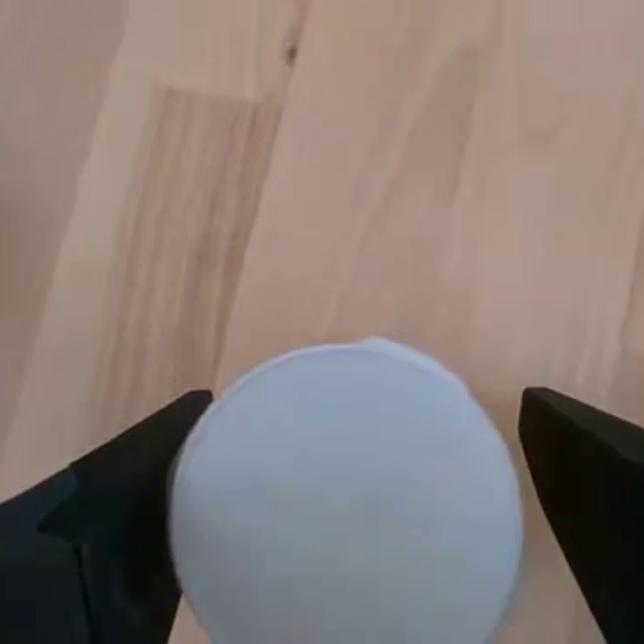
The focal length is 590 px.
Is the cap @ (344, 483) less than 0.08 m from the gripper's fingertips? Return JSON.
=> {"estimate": true}
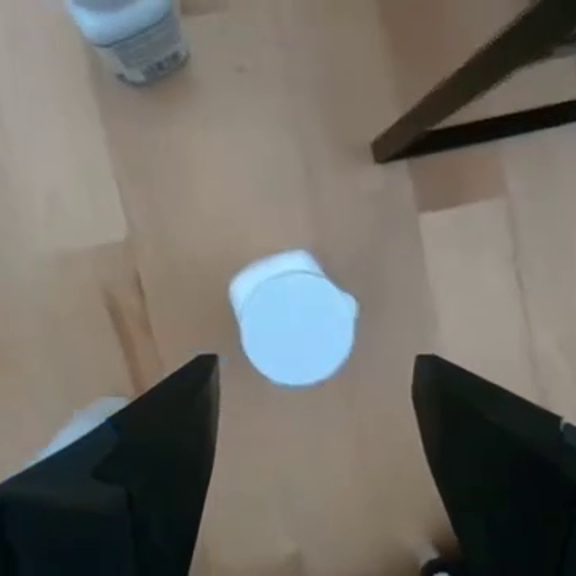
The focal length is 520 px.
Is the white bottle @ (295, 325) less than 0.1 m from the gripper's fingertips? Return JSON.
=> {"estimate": true}
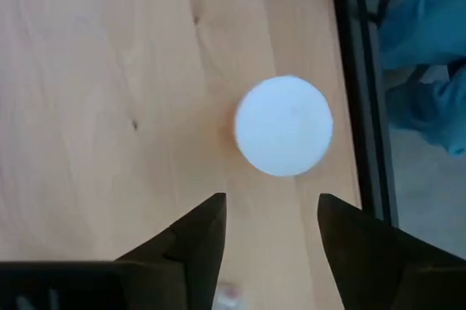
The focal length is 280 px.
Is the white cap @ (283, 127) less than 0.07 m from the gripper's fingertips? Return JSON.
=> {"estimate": true}
